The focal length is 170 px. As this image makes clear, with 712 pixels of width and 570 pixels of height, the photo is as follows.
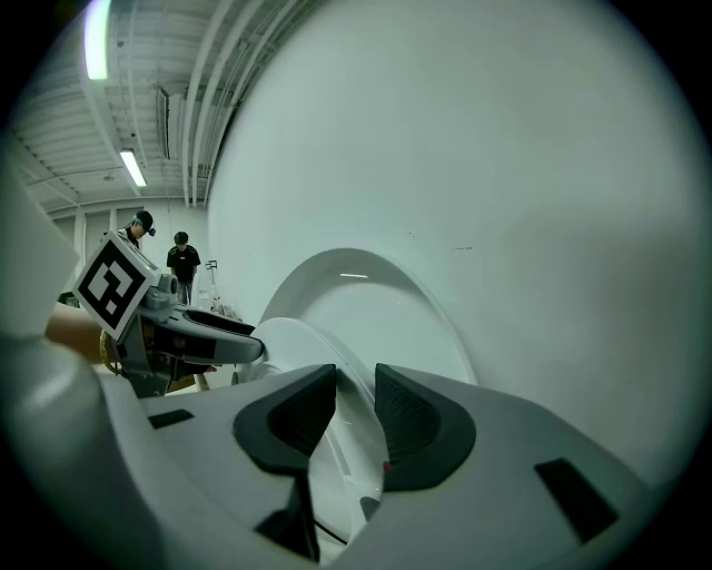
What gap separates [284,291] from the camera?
24.7cm

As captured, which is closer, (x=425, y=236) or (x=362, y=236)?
(x=425, y=236)

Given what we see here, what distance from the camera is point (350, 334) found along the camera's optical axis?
0.215 meters

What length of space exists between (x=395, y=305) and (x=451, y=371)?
0.292ft

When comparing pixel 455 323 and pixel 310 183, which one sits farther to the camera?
pixel 310 183

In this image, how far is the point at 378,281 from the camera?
0.647ft

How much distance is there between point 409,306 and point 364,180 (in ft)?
0.703

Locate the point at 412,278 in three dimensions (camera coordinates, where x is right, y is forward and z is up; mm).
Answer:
(49, 139, 4)

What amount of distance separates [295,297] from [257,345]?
0.383ft

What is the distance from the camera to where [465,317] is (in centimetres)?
17.7

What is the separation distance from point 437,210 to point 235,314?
1424 mm

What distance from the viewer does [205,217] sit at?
2.929 meters

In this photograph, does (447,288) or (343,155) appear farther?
(343,155)

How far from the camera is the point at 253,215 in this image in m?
0.632

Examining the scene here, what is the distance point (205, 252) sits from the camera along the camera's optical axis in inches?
110.46

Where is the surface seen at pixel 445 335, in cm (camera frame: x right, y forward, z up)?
(8.7, 14.6, -5.1)

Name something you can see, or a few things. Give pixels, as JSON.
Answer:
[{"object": "white plastic toilet seat", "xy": [295, 341]}]

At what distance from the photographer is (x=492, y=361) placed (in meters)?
0.156
